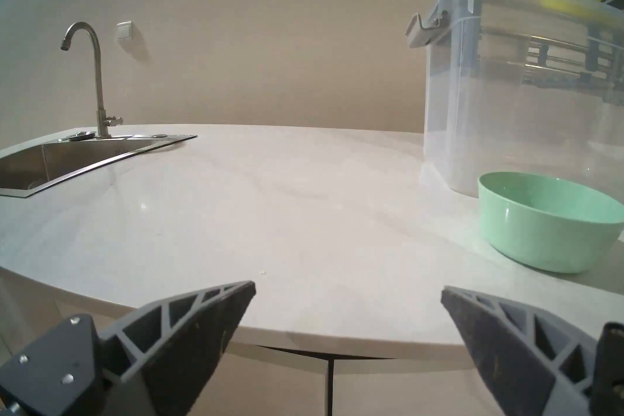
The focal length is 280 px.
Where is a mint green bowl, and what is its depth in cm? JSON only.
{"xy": [551, 224], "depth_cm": 16.5}
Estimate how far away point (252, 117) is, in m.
1.157
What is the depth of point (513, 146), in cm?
30.6
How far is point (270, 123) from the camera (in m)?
1.167
